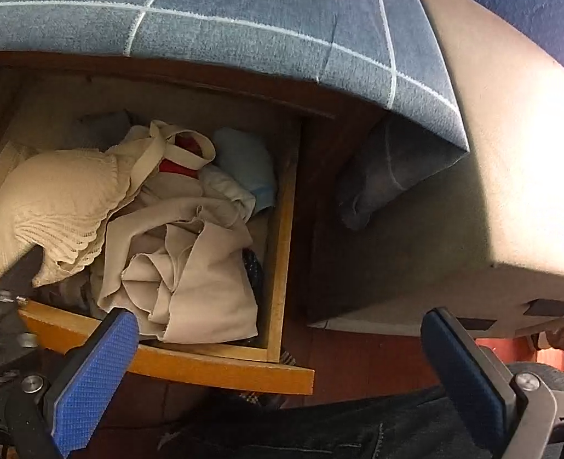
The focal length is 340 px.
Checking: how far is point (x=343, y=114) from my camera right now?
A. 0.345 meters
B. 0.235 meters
B
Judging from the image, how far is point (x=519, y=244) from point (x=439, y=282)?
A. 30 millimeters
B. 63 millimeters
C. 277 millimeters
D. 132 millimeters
B
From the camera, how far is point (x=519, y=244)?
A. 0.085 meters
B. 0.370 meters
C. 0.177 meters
C
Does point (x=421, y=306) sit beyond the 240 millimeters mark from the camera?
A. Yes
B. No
A
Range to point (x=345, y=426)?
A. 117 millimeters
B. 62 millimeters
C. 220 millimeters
C
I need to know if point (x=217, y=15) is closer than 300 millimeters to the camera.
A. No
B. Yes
B
